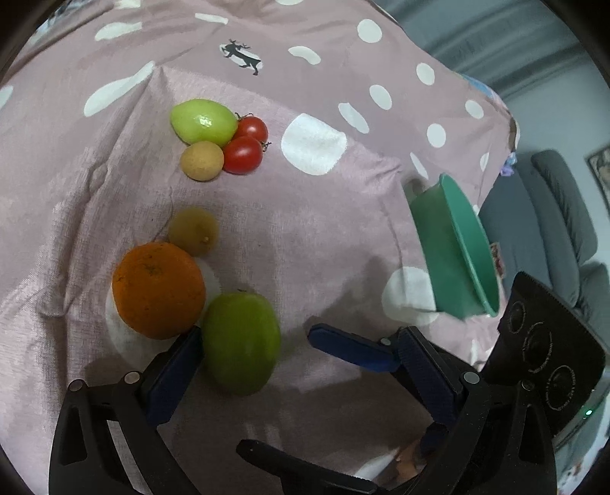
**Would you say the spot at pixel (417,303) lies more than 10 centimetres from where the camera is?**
Yes.

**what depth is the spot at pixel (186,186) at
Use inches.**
5.3 inches.

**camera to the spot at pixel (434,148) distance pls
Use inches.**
20.7 inches.

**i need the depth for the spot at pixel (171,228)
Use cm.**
10.5 centimetres.

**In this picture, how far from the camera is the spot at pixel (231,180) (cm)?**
15.8 centimetres.

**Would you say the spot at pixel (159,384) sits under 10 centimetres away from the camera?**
Yes.

